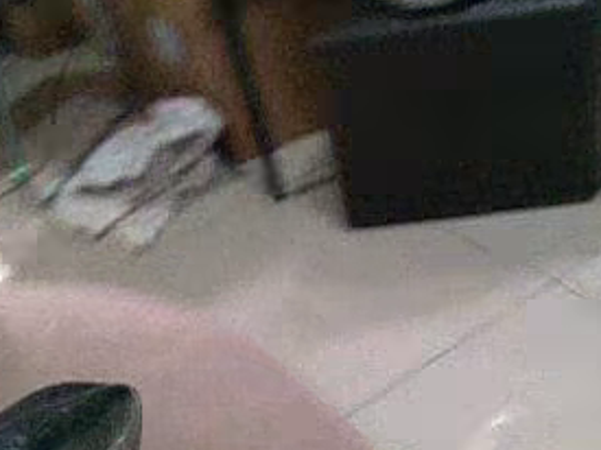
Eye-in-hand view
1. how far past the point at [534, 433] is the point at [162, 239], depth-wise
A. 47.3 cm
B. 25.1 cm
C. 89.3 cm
A. 47.3 cm
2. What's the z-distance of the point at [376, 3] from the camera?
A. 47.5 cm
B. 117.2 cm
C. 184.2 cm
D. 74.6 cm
B. 117.2 cm
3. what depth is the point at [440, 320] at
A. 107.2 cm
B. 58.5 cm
A. 107.2 cm
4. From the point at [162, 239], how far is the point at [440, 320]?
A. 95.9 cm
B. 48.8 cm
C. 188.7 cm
B. 48.8 cm
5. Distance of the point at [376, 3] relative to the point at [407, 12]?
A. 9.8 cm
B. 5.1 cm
B. 5.1 cm
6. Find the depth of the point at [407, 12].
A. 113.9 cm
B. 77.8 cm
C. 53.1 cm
A. 113.9 cm
